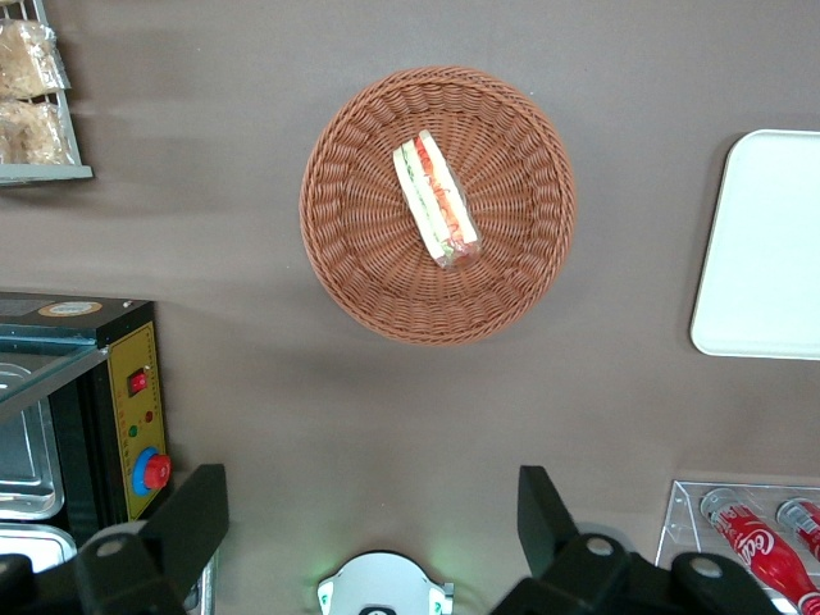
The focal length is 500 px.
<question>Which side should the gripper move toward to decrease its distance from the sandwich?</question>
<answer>right</answer>
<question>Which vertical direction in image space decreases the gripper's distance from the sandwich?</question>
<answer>up</answer>
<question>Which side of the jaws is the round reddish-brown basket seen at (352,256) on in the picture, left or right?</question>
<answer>left</answer>
